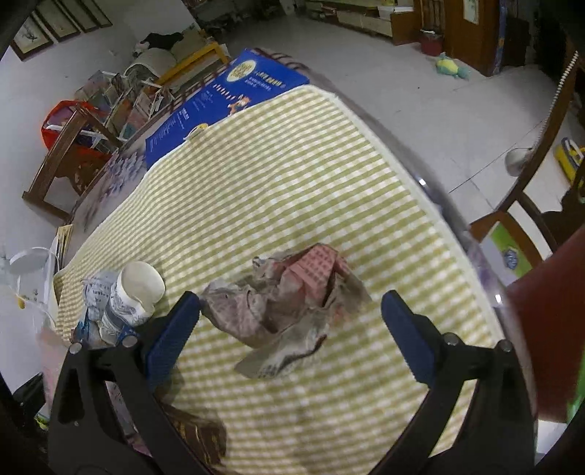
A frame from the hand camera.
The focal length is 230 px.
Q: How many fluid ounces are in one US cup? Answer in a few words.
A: Eight fluid ounces.
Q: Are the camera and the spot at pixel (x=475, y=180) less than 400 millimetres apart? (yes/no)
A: no
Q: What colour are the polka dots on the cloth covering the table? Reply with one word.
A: Striped
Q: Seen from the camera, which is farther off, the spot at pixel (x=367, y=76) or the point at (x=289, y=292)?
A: the spot at pixel (x=367, y=76)
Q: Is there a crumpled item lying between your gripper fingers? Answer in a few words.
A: Yes, there is.
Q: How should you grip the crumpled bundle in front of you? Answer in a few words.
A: Pinch it gently from both sides.
